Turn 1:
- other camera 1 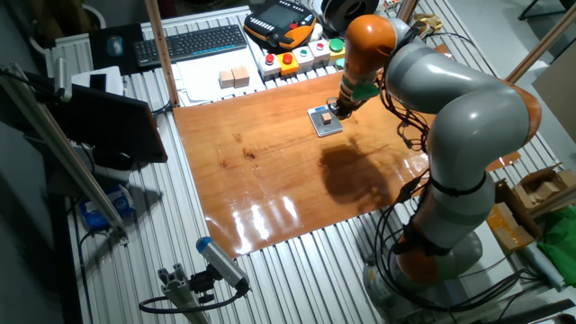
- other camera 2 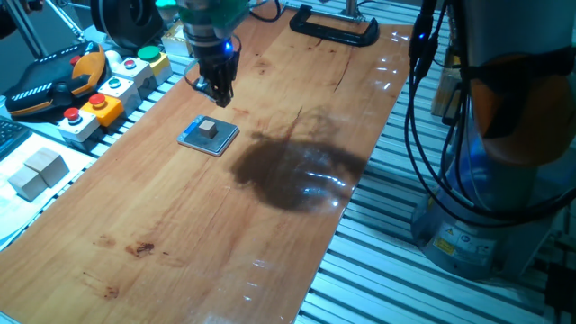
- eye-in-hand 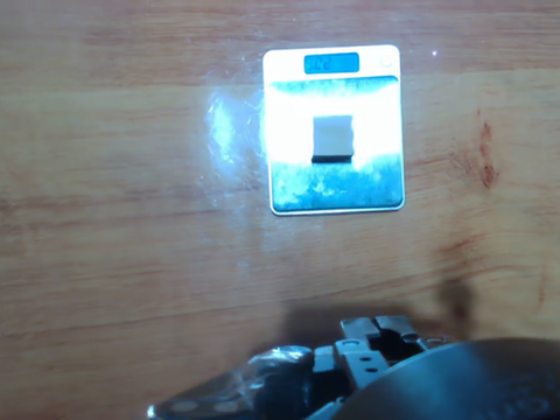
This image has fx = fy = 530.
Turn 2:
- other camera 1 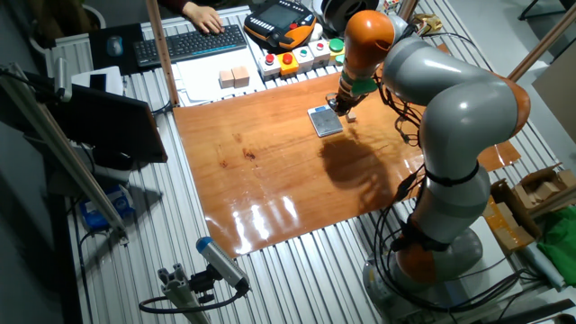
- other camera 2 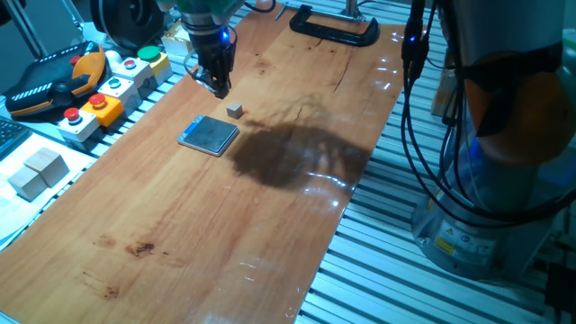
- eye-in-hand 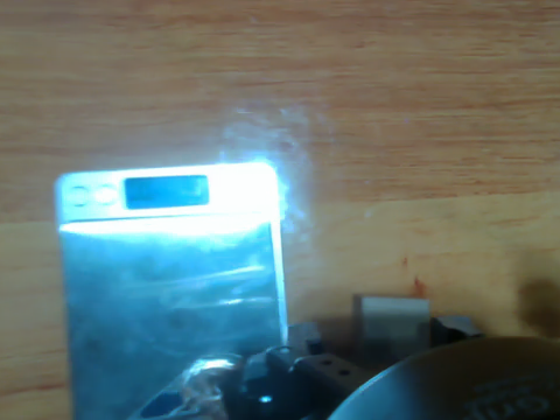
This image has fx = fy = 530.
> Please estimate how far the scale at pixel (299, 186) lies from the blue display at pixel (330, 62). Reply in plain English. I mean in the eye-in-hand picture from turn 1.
Around 0.099 metres, point to point.
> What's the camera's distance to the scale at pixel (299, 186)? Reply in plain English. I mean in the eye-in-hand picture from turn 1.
Its depth is about 0.409 metres.
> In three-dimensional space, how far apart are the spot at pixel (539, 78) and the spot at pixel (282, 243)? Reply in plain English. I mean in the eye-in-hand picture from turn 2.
Somewhere around 0.158 metres.
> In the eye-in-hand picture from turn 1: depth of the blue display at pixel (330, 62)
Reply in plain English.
The blue display at pixel (330, 62) sits about 0.411 metres away.
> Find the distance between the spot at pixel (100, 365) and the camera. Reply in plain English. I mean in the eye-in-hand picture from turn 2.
About 0.251 metres from the camera.
